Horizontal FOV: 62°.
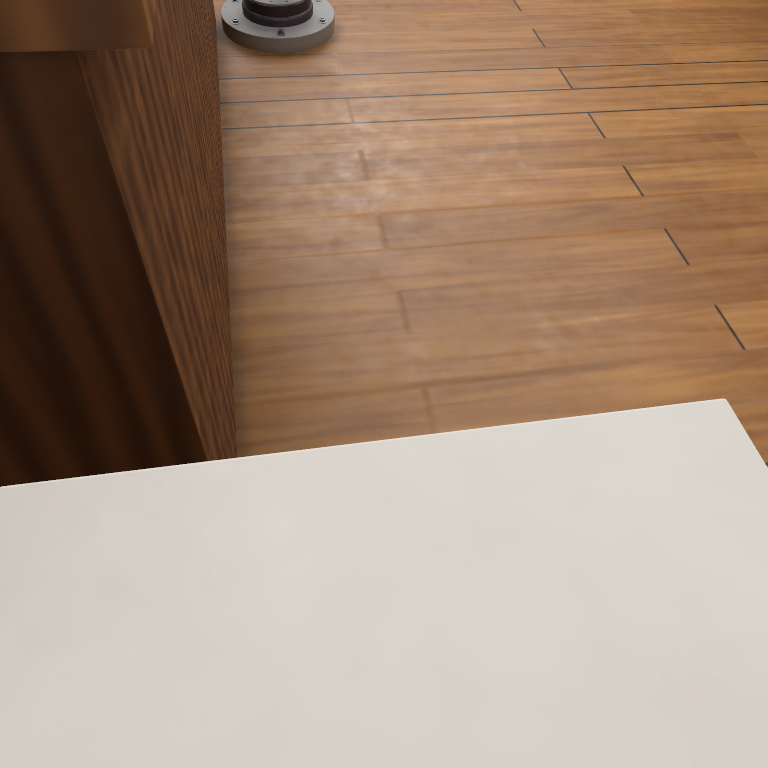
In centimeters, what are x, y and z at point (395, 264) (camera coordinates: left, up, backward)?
(-2.6, 26.8, -143.2)

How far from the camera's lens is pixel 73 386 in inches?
23.19

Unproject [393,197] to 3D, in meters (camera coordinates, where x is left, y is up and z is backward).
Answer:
(-0.023, 0.460, -1.575)

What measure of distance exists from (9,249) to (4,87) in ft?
0.414

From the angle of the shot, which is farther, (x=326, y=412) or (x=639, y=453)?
(x=326, y=412)

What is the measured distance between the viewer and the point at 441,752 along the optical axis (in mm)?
204

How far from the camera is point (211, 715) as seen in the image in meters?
0.207

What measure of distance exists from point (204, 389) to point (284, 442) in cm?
38.1

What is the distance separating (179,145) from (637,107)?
5.220ft

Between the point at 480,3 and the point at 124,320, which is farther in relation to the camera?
the point at 480,3

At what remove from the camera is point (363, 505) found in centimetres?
25.5

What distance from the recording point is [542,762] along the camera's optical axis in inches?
8.05

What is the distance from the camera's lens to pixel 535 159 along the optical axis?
1708 millimetres

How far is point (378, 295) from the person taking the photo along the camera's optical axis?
1.371 m

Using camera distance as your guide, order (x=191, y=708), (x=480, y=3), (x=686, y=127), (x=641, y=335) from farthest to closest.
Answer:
(x=480, y=3), (x=686, y=127), (x=641, y=335), (x=191, y=708)

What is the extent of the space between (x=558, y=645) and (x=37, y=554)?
192mm

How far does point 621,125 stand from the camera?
6.018 ft

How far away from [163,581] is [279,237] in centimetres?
130.7

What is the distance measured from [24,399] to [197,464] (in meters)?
0.419

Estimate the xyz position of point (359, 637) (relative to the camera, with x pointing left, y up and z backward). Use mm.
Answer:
(9, -89, -224)

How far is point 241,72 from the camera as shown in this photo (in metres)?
1.888

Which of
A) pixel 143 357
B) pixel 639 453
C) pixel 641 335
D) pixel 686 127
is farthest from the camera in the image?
pixel 686 127

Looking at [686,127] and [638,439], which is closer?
[638,439]
